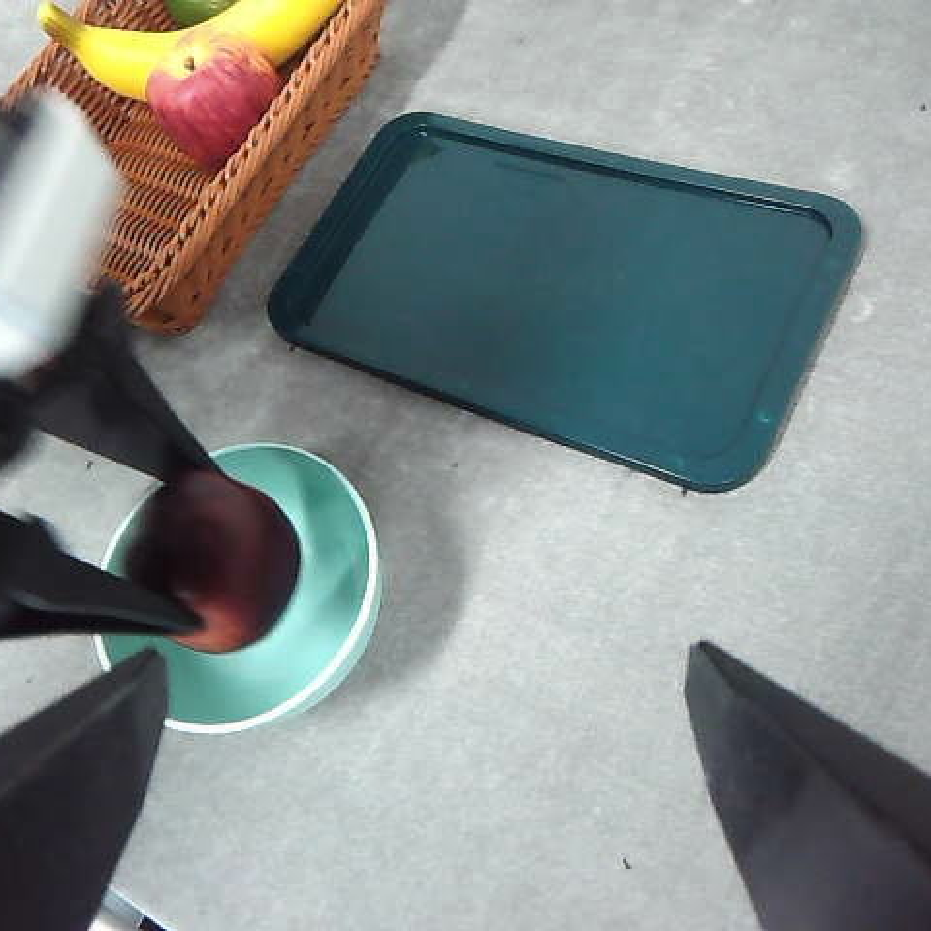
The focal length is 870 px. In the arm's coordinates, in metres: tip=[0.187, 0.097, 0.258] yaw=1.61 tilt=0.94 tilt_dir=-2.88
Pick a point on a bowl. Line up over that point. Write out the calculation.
Bowl: pixel (334, 582)
Spot straight below the gripper: (606, 868)
Error right in the image ≈ -0.105 m
Error up in the image ≈ 0.113 m
Image right, in the arm's axes = (cos(yaw), sin(yaw)) = (cos(1.61), sin(1.61)) = (-0.039, 0.999)
Image up, in the arm's axes = (-sin(yaw), cos(yaw)) = (-0.999, -0.039)
Move = error right * image right + error up * image up = -0.105 * (-0.039, 0.999) + 0.113 * (-0.999, -0.039) = (-0.109, -0.109) m
Target = tip + move = (0.187, 0.097) + (-0.109, -0.109) = (0.078, -0.012) m
Distance to move = sqrt((-0.109)^2 + (-0.109)^2) = 0.154 m
Lined up before moving (within 0.02 m)? 0.154 >= 0.02, so no
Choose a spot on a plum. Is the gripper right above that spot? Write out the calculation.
Plum: pixel (220, 557)
Spot straight below the gripper: (606, 868)
Error right in the image ≈ -0.113 m
Error up in the image ≈ 0.088 m
Image right, in the arm's axes = (cos(yaw), sin(yaw)) = (cos(1.61), sin(1.61)) = (-0.039, 0.999)
Image up, in the arm's axes = (-sin(yaw), cos(yaw)) = (-0.999, -0.039)
Move = error right * image right + error up * image up = -0.113 * (-0.039, 0.999) + 0.088 * (-0.999, -0.039) = (-0.084, -0.116) m
Target = tip + move = (0.187, 0.097) + (-0.084, -0.116) = (0.103, -0.019) m
Distance to move = sqrt((-0.084)^2 + (-0.116)^2) = 0.143 m
Lined up (within 0.02 m)? 0.143 >= 0.02, so no
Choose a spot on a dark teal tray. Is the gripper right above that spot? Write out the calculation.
Dark teal tray: pixel (567, 289)
Spot straight below the gripper: (606, 868)
Error right in the image ≈ 0.007 m (measured parallel to the ground, though from here the point appears left of the landing spot)
Error up in the image ≈ 0.259 m
Image right, in the arm's axes = (cos(yaw), sin(yaw)) = (cos(1.61), sin(1.61)) = (-0.039, 0.999)
Image up, in the arm's axes = (-sin(yaw), cos(yaw)) = (-0.999, -0.039)
Move = error right * image right + error up * image up = 0.007 * (-0.039, 0.999) + 0.259 * (-0.999, -0.039) = (-0.259, -0.003) m
Target = tip + move = (0.187, 0.097) + (-0.259, -0.003) = (-0.072, 0.094) m
Distance to move = sqrt((-0.259)^2 + (-0.003)^2) = 0.259 m
Lined up (within 0.02 m)? 0.259 >= 0.02, so no
